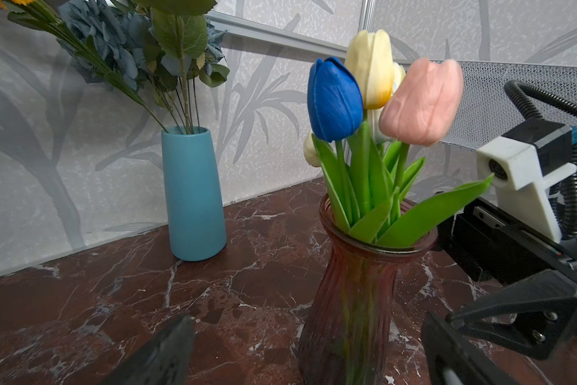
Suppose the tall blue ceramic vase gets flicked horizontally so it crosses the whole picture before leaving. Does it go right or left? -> Right.
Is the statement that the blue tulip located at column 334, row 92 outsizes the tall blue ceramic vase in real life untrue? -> Yes.
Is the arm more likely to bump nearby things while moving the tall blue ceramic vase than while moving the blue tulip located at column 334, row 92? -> Yes.
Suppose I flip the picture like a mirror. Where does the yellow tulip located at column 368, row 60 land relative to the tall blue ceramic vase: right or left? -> Left.
